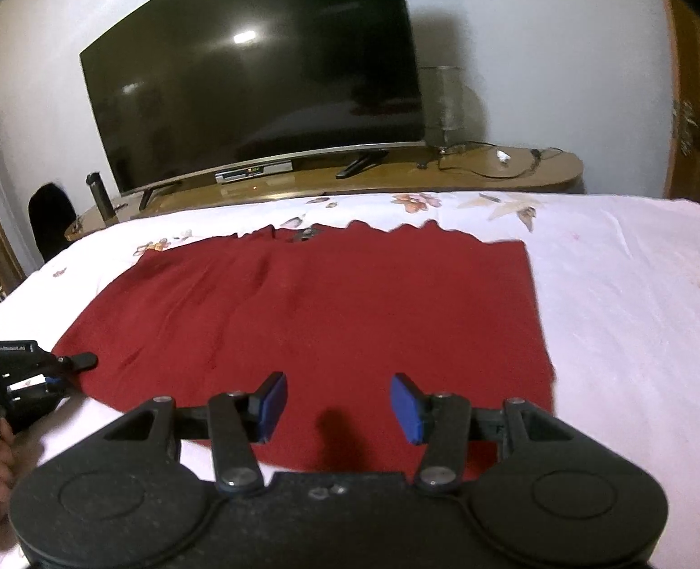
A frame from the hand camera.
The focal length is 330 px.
### Find the distance between the point at (534, 49) and the camera.
1: 39.9 centimetres
2: 77.9 centimetres
3: 10.5 centimetres
4: 20.4 centimetres
2

### What's the z-distance of the point at (472, 140) from the camera?
1: 149.3 centimetres
2: 103.6 centimetres
2

### How far into the scene is the point at (140, 78), counting from the camera?
1: 38.9 centimetres
2: 83.4 centimetres
2

### Looking at this photo, is the point at (487, 279) or the point at (564, 204) farther from where the picture was taken?
1: the point at (564, 204)
2: the point at (487, 279)
1

### Tell me how far into the scene the point at (570, 150) sits, measured from the camera.
1: 44.5 centimetres
2: 94.7 centimetres
2

### Determine whether the point at (58, 277) is located at a distance greater than 20 centimetres from the camera.
1: Yes
2: No
1

